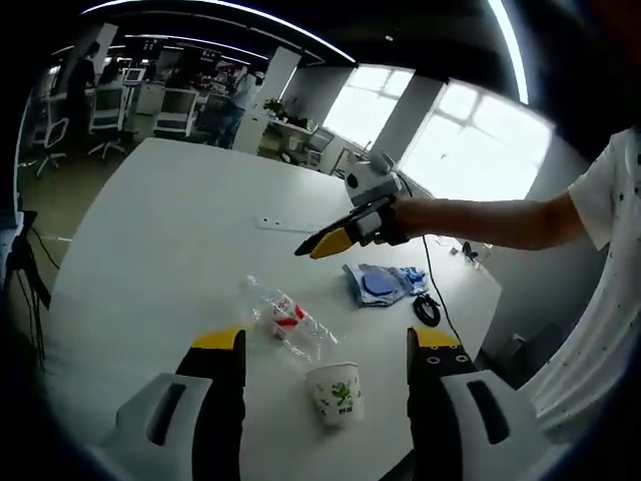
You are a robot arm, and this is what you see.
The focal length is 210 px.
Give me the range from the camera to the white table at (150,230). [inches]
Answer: 12.3 in
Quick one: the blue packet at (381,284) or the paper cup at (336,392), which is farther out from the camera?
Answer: the blue packet
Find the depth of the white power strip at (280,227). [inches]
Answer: 21.5 in
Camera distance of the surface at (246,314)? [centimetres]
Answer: 30.1 cm
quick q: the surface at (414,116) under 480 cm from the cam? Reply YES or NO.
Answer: YES
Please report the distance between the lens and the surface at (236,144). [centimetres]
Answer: 268.3 cm
